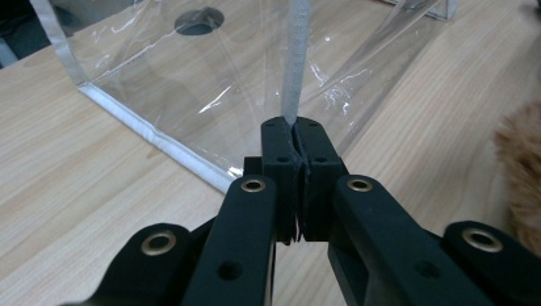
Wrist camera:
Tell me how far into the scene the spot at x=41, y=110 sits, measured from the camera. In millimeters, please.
223 mm

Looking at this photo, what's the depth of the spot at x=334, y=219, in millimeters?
84 mm

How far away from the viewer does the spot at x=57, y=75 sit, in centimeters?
24.5 cm

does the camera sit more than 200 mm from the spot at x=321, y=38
yep

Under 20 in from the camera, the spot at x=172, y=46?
yep

